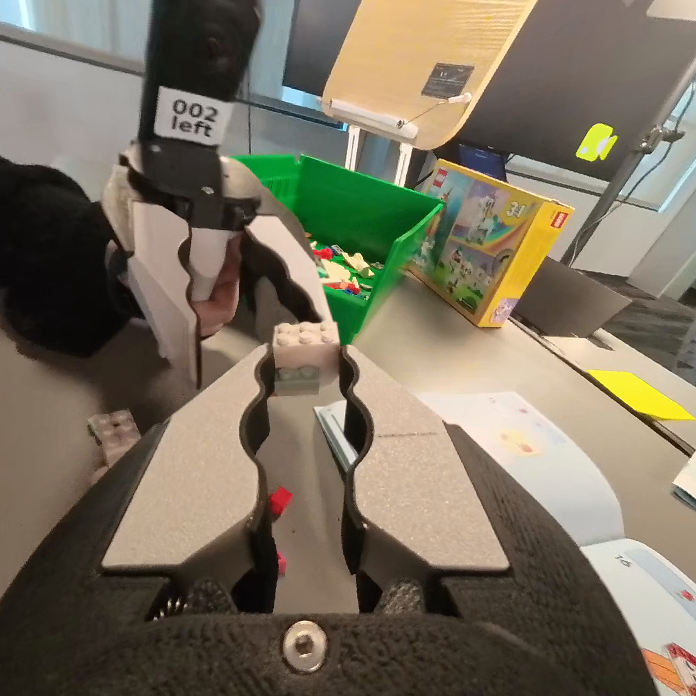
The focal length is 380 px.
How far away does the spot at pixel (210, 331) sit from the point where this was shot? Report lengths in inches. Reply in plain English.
The spot at pixel (210, 331) has a depth from the camera of 10in.
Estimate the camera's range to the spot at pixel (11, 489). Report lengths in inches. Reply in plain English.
The distance from the camera to the spot at pixel (11, 489) is 6in.
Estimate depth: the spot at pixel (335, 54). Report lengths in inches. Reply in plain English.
Seen from the camera, the spot at pixel (335, 54) lies at a depth of 55in.
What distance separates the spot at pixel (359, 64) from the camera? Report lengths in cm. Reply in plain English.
The z-distance from the camera to the spot at pixel (359, 64) is 69cm.
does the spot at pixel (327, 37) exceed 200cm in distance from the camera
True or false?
False.
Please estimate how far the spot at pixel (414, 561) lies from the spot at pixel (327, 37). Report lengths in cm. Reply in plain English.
The 3D distance between the spot at pixel (414, 561) and the spot at pixel (327, 37) comes to 168cm.
